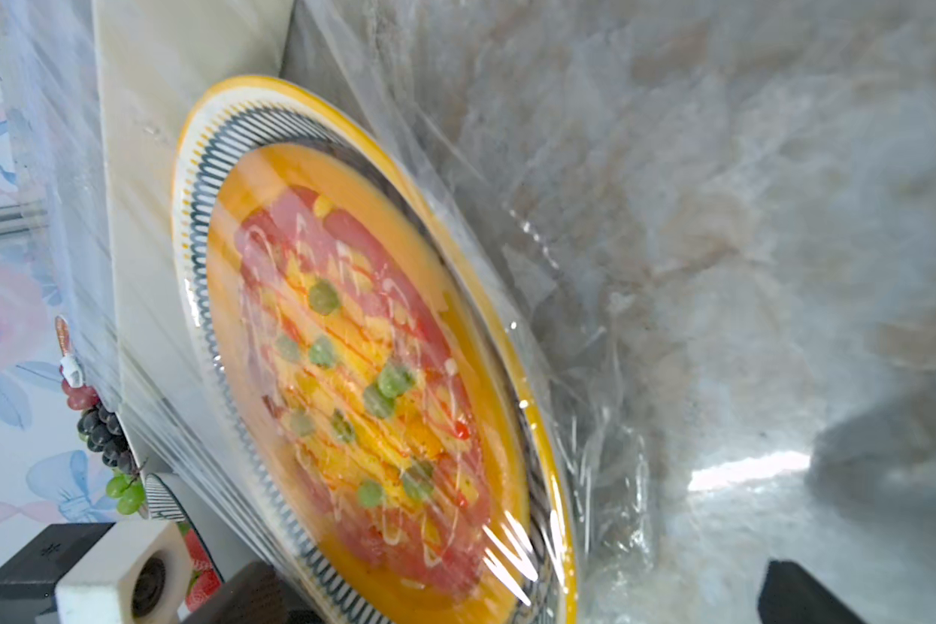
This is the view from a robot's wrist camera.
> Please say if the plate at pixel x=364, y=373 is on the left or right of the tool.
left
